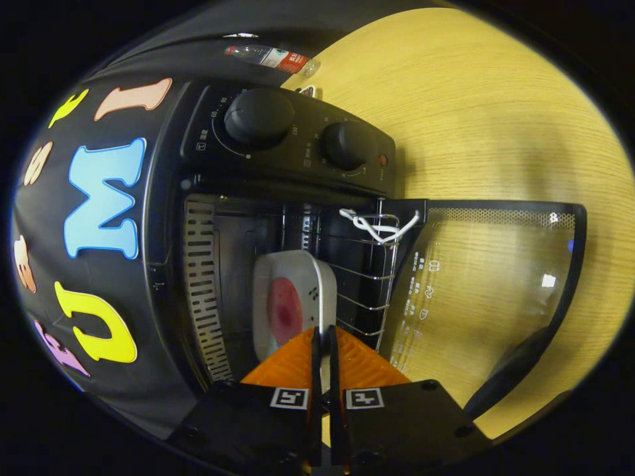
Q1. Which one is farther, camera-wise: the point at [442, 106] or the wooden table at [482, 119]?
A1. point at [442, 106]

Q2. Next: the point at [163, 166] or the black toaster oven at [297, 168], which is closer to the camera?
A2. point at [163, 166]

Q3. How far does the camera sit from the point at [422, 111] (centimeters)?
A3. 15.9

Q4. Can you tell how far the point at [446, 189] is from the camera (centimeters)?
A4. 14.1

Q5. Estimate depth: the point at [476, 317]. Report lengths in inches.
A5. 4.2

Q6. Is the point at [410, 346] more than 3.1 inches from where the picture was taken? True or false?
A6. true

